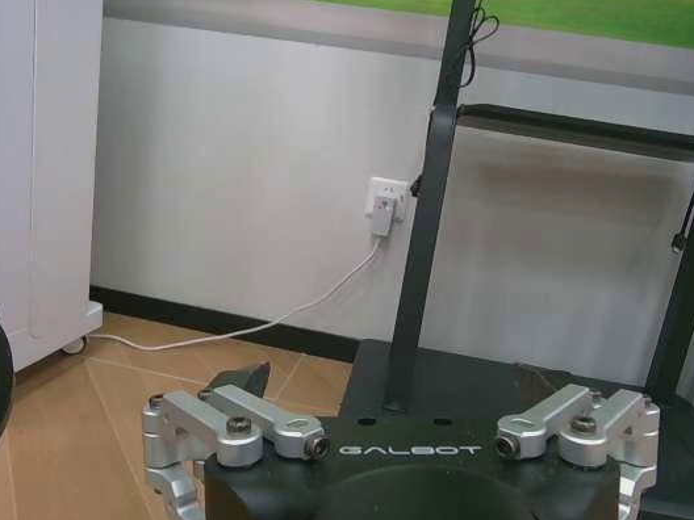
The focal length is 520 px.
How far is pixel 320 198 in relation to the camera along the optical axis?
3.804 feet

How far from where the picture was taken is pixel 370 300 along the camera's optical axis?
1.186 m

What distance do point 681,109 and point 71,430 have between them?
49.30 inches

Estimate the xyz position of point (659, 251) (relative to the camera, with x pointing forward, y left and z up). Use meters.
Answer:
(1.055, -0.657, 0.018)

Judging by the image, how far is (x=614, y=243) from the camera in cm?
106.7

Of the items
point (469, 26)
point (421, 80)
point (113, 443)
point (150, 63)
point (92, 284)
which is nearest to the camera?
point (113, 443)

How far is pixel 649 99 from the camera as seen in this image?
1.000 metres

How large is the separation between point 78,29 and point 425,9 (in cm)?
64.4

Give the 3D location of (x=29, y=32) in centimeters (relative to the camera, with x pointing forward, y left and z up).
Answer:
(75.6, 46.0, 33.1)

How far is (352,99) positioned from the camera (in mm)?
1102

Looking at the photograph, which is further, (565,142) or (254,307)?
(254,307)

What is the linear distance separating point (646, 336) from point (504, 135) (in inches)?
21.13

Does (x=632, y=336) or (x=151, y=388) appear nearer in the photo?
(x=151, y=388)

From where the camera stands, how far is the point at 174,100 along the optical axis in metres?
1.171

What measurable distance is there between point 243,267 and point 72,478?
59.0 cm

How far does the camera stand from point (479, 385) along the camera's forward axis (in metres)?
0.995

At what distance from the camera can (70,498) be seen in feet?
2.270

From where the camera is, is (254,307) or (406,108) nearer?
(406,108)

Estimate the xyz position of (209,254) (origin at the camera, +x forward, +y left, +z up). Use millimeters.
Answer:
(1233, 324, 14)

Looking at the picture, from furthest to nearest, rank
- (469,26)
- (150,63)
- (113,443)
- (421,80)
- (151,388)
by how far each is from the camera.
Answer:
(150,63) > (421,80) > (151,388) > (469,26) > (113,443)

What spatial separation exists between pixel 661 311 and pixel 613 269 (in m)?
0.140

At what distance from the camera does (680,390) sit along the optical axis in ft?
3.509

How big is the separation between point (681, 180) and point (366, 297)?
706mm
